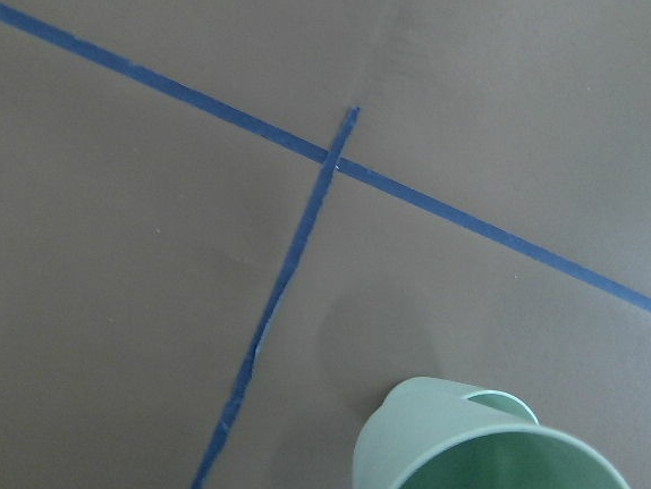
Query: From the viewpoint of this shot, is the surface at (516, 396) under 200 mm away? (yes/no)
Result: No
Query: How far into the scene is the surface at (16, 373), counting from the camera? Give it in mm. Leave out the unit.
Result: 296
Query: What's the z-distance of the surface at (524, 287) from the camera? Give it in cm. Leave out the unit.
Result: 37.3
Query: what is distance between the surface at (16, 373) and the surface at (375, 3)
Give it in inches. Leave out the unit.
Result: 12.4
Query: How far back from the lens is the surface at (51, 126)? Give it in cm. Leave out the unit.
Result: 30.4
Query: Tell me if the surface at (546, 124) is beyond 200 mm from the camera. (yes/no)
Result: Yes
